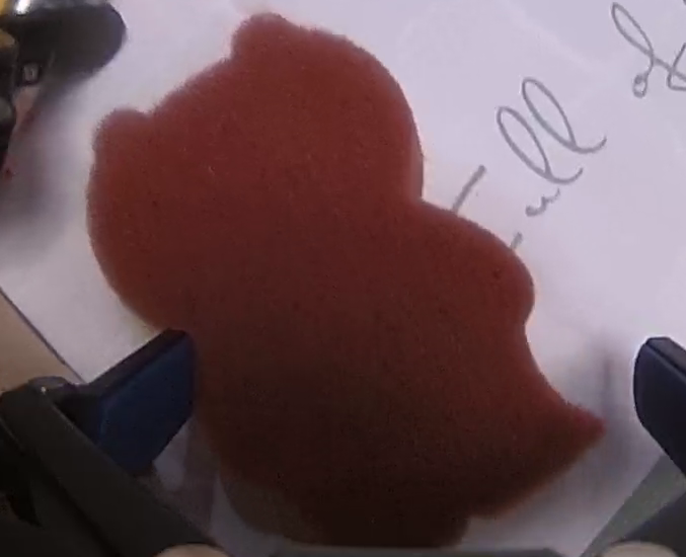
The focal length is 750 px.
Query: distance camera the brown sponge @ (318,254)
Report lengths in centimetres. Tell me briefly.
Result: Roughly 15.3 cm.
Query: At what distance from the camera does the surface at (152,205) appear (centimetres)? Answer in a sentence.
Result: The camera is 16.1 cm from the surface at (152,205).
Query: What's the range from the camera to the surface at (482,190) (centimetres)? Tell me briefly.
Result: Depth: 18.3 cm.
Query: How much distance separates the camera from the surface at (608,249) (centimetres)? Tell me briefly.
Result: Roughly 17.7 cm from the viewpoint.
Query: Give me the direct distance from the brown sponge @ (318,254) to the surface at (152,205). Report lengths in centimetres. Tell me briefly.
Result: Close to 3.9 cm.
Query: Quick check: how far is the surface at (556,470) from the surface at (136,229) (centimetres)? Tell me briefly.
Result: 10.0 cm or so.
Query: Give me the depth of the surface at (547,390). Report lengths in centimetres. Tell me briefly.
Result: Approximately 14.4 cm.
